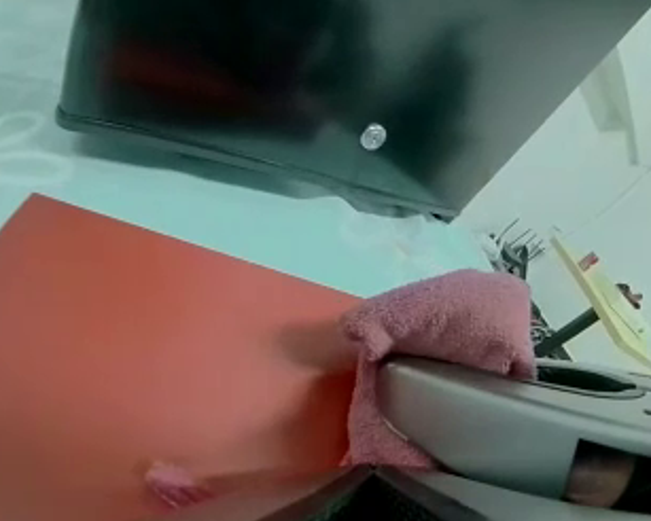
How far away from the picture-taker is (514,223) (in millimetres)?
1749

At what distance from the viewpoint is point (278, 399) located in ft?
0.361

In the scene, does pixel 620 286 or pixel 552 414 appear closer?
pixel 552 414

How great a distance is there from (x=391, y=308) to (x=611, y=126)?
2.061 m

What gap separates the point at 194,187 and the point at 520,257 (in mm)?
2118

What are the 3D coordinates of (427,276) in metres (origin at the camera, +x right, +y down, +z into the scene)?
(0.094, 0.014, 0.286)

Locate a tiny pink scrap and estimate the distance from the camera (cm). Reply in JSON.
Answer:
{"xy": [174, 486], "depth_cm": 8.0}

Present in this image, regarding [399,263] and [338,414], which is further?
[399,263]

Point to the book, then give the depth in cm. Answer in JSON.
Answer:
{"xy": [100, 378], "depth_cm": 8.7}

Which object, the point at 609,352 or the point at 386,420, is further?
the point at 609,352

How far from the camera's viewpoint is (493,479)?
0.063 metres

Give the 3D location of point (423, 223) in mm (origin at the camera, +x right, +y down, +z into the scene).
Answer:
(108, -43, 347)

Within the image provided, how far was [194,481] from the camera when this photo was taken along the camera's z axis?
79mm

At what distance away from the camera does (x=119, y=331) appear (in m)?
0.100

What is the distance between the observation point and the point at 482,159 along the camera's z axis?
310 mm

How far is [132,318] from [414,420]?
10.2 cm

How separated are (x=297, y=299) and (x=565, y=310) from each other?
2.382m

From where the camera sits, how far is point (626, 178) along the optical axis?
1.683 meters

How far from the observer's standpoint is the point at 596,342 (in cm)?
148.2
